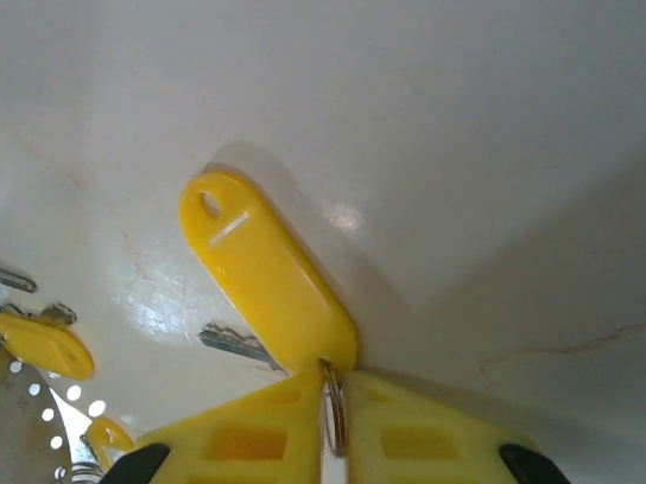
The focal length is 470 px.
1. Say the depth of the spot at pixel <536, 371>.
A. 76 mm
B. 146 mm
A
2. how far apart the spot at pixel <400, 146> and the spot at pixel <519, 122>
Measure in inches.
0.7 in
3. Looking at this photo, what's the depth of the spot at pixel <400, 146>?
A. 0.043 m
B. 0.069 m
B
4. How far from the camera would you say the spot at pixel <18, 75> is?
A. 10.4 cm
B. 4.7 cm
A
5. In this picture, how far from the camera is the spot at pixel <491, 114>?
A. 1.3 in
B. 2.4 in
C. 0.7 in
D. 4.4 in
B
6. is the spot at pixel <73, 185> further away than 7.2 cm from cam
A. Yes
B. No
A
